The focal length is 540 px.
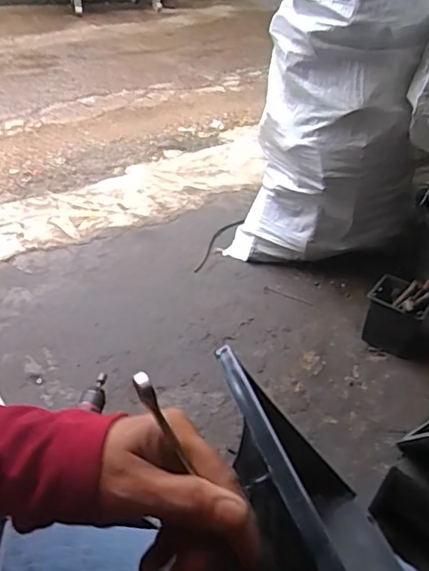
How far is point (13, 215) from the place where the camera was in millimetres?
1753

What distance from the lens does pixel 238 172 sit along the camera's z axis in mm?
2101

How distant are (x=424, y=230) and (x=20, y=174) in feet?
5.164

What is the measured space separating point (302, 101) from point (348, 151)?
0.169m

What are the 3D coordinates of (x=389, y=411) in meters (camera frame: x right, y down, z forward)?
(0.373, 0.270, 1.170)

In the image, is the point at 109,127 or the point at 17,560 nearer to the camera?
the point at 17,560

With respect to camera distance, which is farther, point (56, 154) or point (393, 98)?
point (56, 154)

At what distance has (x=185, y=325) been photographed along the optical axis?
52.12 inches

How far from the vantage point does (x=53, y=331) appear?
127.4 centimetres

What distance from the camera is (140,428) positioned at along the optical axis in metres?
0.296

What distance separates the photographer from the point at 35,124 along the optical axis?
2.683 metres

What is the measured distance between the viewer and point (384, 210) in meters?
1.495

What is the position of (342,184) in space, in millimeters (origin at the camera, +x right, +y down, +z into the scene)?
(321, -256, 1363)

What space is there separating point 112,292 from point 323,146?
647mm

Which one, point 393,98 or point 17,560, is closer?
point 17,560

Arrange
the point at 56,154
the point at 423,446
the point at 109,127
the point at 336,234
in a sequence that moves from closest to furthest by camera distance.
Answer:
the point at 423,446, the point at 336,234, the point at 56,154, the point at 109,127

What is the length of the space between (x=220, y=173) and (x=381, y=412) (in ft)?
3.955

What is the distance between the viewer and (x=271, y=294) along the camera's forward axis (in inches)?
56.37

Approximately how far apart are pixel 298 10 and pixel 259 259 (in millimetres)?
649

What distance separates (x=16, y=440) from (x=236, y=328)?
3.420ft

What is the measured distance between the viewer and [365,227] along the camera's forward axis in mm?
1484

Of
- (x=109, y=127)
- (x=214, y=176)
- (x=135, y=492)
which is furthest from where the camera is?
(x=109, y=127)

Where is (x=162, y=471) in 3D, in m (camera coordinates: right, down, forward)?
(-0.028, 0.097, 0.283)
